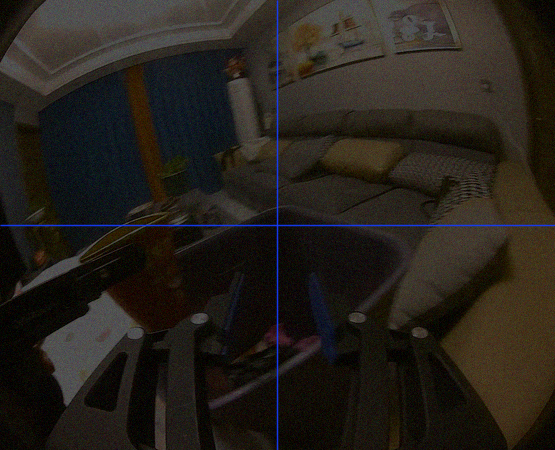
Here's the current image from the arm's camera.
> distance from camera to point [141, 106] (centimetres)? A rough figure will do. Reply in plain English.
Depth: 234 cm.
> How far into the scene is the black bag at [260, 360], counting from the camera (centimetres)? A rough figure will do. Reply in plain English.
Roughly 21 cm from the viewpoint.
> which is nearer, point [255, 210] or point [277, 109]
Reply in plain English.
That's point [255, 210].
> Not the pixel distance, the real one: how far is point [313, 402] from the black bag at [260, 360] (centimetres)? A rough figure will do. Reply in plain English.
They're about 9 cm apart.
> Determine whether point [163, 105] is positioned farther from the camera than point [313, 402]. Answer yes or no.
yes
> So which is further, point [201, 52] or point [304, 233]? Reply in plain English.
Point [201, 52], by depth.
